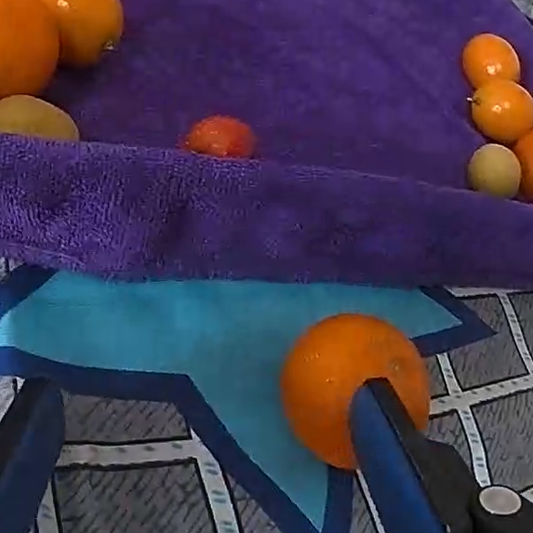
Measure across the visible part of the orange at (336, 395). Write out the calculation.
Actual span ≈ 3.6 cm
Endpoints: (289, 423), (416, 348)
Apparent span = √((416 - 289)² + (423 - 348)²) = 147 px
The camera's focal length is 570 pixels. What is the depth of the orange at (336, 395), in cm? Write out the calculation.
Depth = focal length · actual span / apparent span = 570 · 3.6 / 147 = 14.0 cm
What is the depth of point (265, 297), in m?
0.163
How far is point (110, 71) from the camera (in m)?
0.191
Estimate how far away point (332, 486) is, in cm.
13.7
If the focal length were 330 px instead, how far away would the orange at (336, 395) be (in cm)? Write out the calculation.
Depth = focal length · actual span / apparent span = 330 · 3.6 / 147 = 8.1 cm
